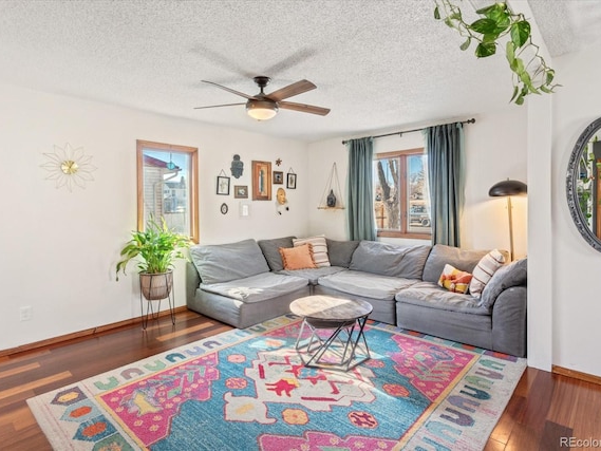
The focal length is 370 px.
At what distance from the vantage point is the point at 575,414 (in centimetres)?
233

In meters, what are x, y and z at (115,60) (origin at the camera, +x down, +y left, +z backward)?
(-1.22, 1.37, -2.71)

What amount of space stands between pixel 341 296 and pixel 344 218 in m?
1.74

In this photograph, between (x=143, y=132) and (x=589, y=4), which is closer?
(x=589, y=4)

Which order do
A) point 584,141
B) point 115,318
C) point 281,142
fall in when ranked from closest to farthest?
point 584,141 → point 115,318 → point 281,142

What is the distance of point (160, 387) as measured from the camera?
2.63 meters

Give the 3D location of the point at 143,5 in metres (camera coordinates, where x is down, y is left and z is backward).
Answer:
(-1.22, 0.87, -2.03)

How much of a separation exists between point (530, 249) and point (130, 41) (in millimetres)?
3289

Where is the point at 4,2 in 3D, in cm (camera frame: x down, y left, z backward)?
(-121, 161, -197)

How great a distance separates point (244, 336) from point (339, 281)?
1368 mm

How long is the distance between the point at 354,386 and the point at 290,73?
245cm

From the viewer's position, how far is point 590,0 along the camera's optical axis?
2079 mm

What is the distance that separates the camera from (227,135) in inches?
196

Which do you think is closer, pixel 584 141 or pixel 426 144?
pixel 584 141

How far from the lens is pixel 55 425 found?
219 cm

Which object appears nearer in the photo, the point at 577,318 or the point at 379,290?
the point at 577,318

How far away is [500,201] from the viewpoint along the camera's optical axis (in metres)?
4.30

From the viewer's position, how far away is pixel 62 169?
3.53 metres

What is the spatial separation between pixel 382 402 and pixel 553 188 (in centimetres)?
204

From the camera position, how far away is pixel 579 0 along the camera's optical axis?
81.7 inches

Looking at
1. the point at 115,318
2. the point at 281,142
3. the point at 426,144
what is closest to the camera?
the point at 115,318

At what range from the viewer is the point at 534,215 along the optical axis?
290 cm

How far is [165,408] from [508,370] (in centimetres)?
253
